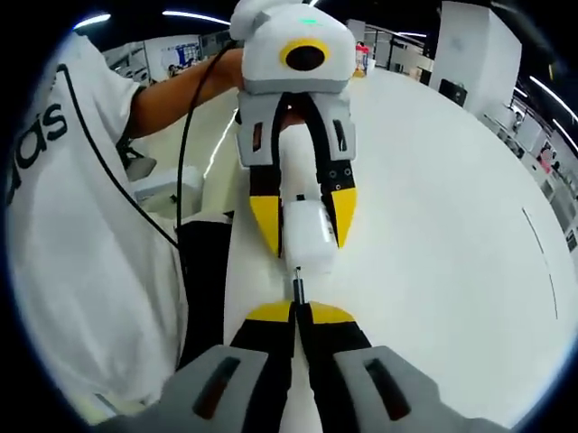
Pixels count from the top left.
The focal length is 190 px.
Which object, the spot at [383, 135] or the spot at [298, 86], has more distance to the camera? the spot at [383, 135]
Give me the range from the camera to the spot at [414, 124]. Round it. approximately 14 inches
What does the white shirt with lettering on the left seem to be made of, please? Fabric
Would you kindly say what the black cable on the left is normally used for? A cable like that normally carries electrical power or data.
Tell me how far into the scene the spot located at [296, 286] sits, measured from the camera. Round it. approximately 5 inches
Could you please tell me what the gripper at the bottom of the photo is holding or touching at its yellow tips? A thin, dark, rod-like item
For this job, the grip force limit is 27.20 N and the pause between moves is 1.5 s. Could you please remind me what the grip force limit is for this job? 27.20 N
